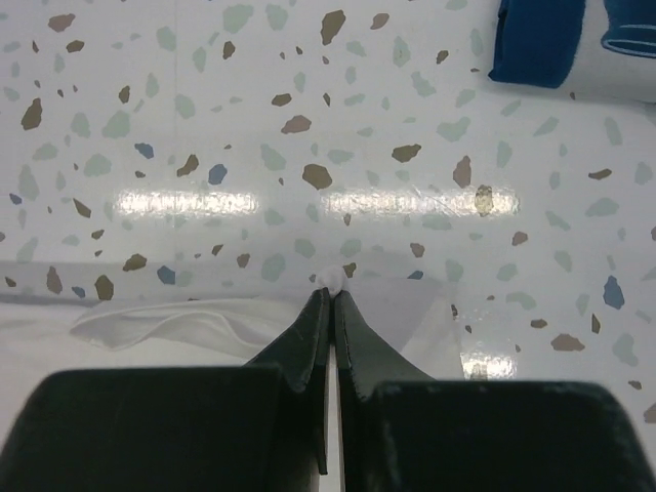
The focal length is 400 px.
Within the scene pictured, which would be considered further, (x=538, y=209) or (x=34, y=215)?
(x=34, y=215)

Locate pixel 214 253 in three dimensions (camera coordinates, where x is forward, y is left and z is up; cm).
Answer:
(28.4, 8.6, -0.1)

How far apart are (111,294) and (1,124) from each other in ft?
0.499

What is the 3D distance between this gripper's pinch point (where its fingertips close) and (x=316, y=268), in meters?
0.129

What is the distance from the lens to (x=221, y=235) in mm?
283

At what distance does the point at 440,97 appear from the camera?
267 mm

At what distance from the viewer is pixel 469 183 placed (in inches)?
10.50

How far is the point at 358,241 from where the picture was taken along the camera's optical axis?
0.275 m

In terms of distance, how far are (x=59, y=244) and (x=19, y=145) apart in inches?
3.15

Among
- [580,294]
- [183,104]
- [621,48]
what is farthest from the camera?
[183,104]

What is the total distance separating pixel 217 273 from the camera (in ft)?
0.933

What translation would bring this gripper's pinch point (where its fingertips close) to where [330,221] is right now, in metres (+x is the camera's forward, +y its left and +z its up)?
(0.127, 0.002, 0.039)

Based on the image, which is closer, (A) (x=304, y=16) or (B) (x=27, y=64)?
(A) (x=304, y=16)

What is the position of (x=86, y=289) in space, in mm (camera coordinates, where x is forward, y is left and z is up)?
(294, 184, -27)

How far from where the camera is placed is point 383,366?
0.080 metres

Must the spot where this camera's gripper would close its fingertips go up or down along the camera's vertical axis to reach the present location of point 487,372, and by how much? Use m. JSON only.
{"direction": "down", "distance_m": 0.063}

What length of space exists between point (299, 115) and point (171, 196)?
107 millimetres

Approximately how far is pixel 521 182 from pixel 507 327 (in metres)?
0.096

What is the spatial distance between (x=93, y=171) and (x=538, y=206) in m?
0.312

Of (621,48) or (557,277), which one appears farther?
(557,277)

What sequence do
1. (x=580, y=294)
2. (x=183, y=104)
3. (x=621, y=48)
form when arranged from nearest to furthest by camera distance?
(x=621, y=48), (x=580, y=294), (x=183, y=104)

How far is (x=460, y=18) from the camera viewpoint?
0.263m

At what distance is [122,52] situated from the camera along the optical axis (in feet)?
0.939

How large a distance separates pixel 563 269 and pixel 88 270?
0.333 metres

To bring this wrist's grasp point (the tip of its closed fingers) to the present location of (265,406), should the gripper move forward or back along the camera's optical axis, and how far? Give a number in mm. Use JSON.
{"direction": "back", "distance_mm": 114}

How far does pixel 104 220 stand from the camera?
0.292 meters

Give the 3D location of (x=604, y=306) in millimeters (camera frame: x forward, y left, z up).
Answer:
(261, -176, -36)
